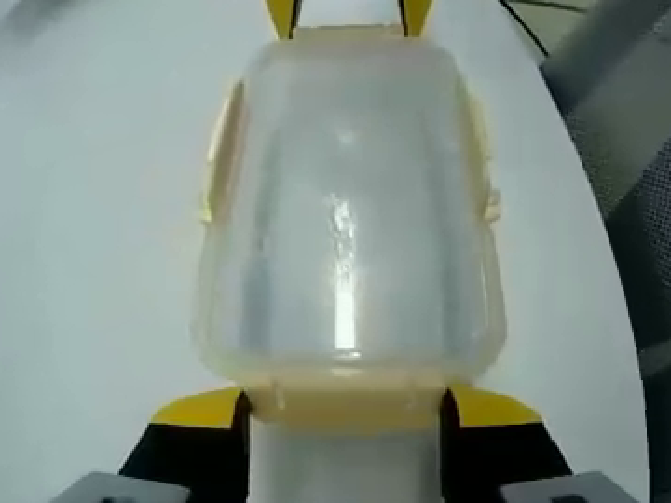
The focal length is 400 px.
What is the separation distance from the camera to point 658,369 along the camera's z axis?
18.4 centimetres

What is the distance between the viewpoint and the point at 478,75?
0.896 ft

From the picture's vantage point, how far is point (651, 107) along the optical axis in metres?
0.201

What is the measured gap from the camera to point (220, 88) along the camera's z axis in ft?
0.926

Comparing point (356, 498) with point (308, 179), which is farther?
point (308, 179)

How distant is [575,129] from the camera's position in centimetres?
27.1

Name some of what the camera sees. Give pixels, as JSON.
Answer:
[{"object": "white table", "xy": [21, 218]}, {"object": "clear plastic food container", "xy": [349, 218]}]

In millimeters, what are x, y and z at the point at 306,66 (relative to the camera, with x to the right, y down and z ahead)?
(-18, -107, 213)

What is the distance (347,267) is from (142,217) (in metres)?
0.142

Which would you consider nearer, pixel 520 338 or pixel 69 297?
pixel 520 338

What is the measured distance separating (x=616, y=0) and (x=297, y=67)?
0.259m

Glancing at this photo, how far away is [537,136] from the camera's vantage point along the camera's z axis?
24.4cm

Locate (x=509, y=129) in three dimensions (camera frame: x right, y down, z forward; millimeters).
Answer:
(122, -84, 248)

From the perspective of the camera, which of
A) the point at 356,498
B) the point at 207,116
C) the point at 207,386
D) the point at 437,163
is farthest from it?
the point at 207,116

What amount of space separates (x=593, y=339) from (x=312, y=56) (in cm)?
22.6

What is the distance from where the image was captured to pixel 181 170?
251mm

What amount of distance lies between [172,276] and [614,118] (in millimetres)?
328

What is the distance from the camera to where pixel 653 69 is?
0.195m
